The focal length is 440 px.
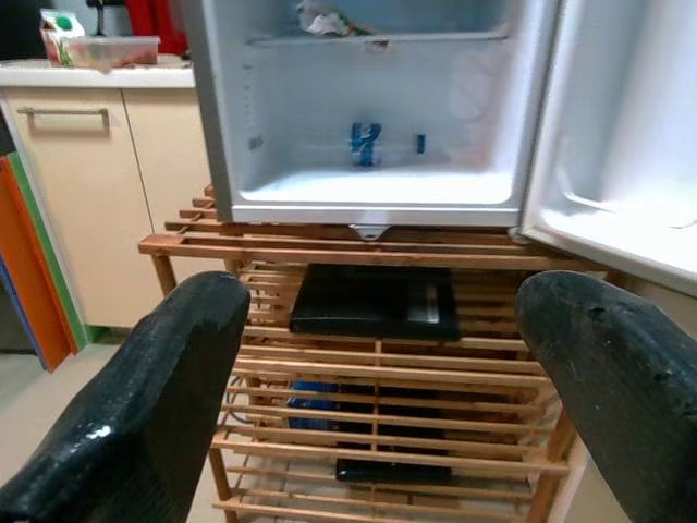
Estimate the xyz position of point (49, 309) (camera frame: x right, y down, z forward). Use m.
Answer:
(-0.839, 0.153, 1.224)

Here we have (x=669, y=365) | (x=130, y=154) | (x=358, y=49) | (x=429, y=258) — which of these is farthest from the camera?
(x=130, y=154)

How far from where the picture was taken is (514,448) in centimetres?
73.2

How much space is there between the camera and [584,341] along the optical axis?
0.253 ft

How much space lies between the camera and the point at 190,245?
555mm

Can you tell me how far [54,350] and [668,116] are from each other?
4.845 feet

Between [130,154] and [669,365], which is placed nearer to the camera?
[669,365]

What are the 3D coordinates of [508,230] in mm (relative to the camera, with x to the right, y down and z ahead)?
(206, -32, 564)

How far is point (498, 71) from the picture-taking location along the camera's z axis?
600mm

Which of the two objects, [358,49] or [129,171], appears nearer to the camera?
[358,49]

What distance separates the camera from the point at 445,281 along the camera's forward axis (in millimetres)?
747

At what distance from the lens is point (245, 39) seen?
0.575 metres

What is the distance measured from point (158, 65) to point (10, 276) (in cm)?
65.7

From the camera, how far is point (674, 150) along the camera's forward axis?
36.6 centimetres

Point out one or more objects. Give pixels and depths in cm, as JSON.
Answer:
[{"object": "bottle", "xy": [364, 144], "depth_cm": 67.9}, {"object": "fridge", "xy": [370, 108], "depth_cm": 69.5}, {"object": "wooden rack", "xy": [370, 256], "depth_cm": 53.2}]

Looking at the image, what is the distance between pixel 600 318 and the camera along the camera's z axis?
7.3 centimetres

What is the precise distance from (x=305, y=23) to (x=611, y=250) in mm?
436

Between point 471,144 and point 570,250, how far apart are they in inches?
13.11
